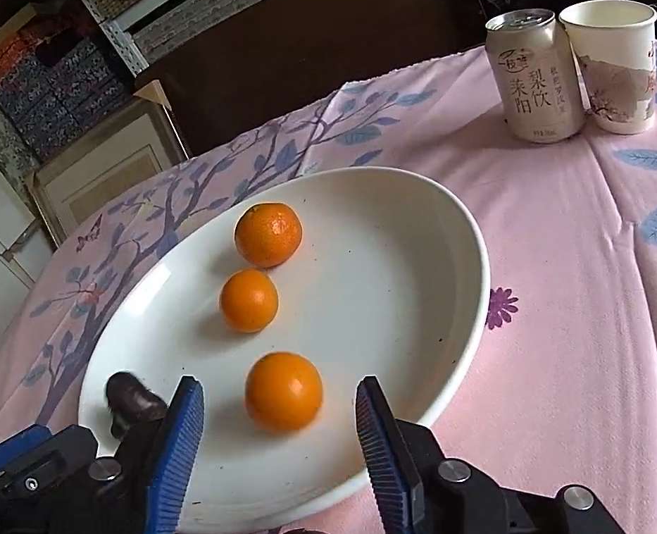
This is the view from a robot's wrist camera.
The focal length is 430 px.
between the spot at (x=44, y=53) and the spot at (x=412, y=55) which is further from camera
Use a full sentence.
Ranking the spot at (x=44, y=53) and the spot at (x=412, y=55) by depth, the farther comes out as the spot at (x=44, y=53).
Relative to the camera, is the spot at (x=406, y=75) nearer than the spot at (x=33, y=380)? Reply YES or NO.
NO
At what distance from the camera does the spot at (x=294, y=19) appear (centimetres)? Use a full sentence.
The spot at (x=294, y=19) sits 95.8 cm from the camera.
